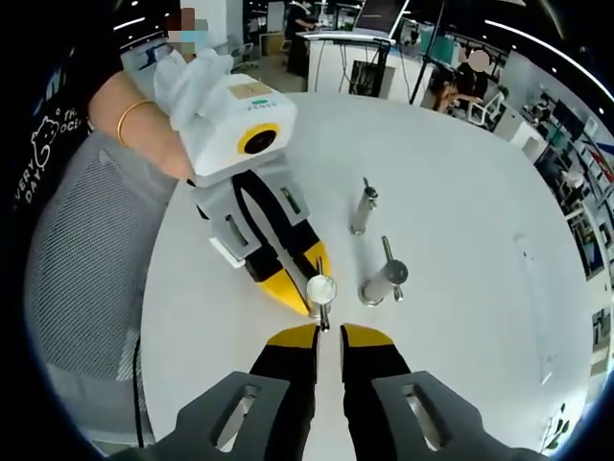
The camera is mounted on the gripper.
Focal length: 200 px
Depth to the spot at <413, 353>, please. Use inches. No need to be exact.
6 inches.
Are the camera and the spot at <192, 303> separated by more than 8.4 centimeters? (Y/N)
Y.
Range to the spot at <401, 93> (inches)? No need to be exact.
58 inches.
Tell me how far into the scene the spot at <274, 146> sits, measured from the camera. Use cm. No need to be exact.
13 centimeters.
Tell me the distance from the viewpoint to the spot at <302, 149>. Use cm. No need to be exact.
29 centimeters.
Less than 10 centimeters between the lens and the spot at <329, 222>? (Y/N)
N.
